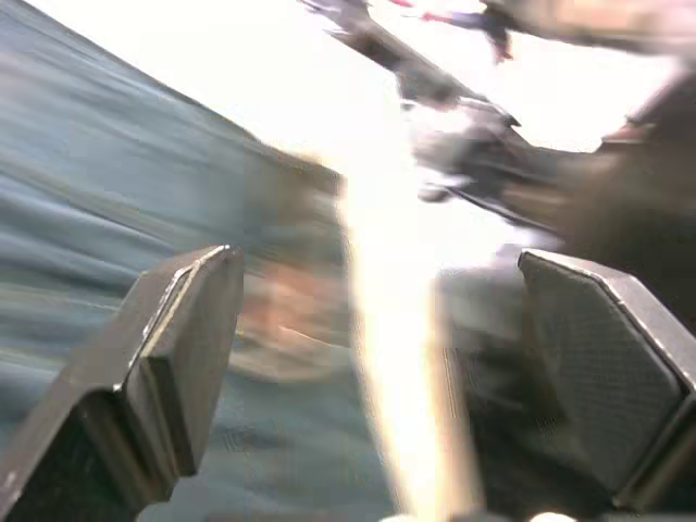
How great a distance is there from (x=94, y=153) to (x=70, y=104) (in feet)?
0.189

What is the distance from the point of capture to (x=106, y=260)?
23.9 cm

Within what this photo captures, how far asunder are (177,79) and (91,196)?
20.6 centimetres

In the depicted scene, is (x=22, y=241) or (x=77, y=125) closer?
(x=22, y=241)

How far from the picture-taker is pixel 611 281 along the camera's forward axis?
0.241 feet

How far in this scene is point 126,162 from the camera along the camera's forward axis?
30.9 cm

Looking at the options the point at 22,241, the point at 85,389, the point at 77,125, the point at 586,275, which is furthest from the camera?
the point at 77,125

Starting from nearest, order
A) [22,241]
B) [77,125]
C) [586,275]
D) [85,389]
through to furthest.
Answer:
[85,389]
[586,275]
[22,241]
[77,125]

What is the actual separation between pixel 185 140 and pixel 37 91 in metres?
0.106

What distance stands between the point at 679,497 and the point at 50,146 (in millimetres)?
342

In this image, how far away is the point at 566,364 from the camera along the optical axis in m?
0.083

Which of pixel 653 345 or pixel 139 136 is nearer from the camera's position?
pixel 653 345

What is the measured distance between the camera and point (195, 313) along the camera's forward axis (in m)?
0.070

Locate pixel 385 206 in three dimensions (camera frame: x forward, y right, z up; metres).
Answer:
(0.473, 0.042, 0.059)

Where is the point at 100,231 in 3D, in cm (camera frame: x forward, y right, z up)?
(25.1, -14.5, 1.7)

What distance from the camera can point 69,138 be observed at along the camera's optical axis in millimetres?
293

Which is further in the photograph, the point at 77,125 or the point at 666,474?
the point at 77,125

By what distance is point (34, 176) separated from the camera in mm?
252

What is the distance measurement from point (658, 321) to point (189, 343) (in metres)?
0.074

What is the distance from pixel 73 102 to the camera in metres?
0.322

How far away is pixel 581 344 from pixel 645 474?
22mm

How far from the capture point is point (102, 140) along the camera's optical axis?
1.017 feet

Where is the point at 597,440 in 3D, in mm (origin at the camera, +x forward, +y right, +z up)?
(73, 43, -31)
